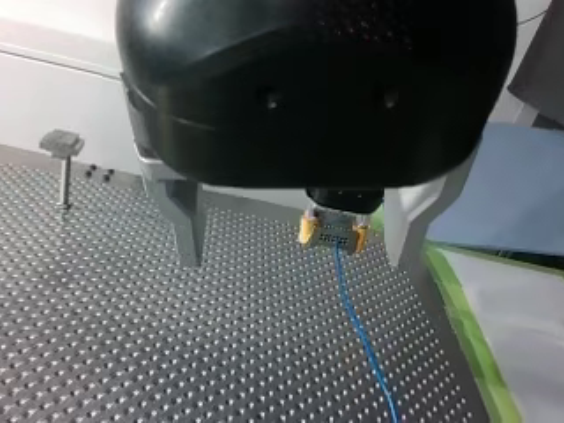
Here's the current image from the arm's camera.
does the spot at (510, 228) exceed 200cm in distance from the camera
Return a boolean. false
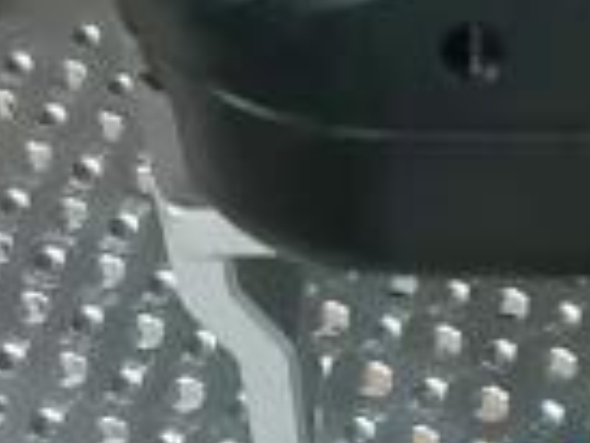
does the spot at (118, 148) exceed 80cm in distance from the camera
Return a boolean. false
